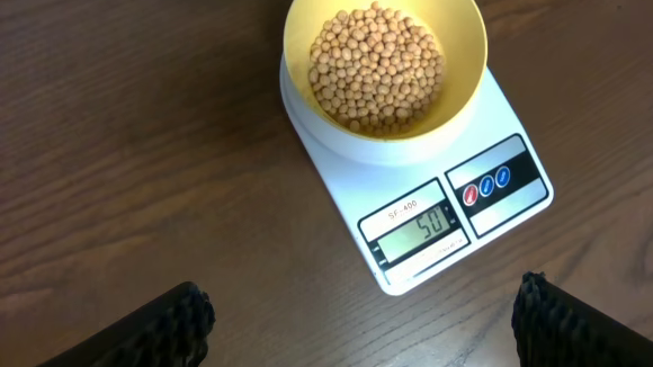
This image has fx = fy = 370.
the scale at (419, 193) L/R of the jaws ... right
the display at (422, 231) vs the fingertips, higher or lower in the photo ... higher
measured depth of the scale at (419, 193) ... 0.263 metres
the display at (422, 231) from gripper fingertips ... 0.172 metres
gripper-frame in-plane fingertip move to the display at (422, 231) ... right 0.043 metres / down 0.080 metres
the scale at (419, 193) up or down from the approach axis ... down
